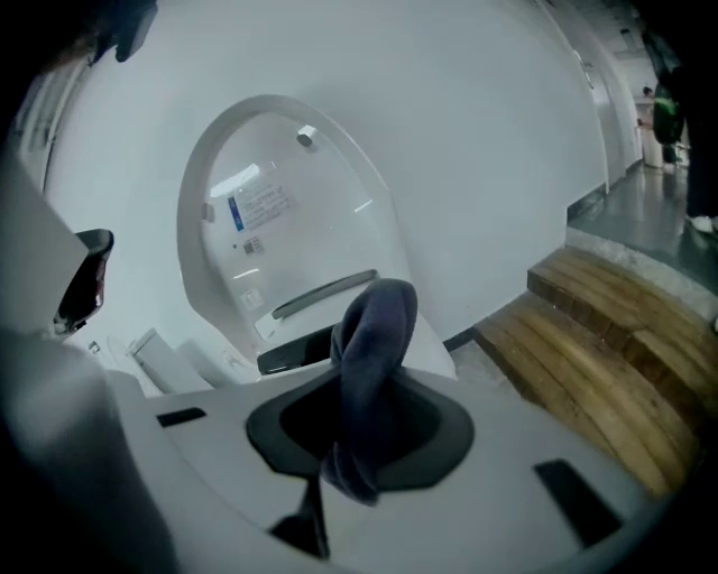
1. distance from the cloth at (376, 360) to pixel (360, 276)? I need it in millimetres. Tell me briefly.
About 248 mm apart.
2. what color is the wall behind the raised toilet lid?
white
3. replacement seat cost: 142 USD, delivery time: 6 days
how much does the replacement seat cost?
142 USD
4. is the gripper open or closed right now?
looks closed, holding the fabric
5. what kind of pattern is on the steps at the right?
wood grain
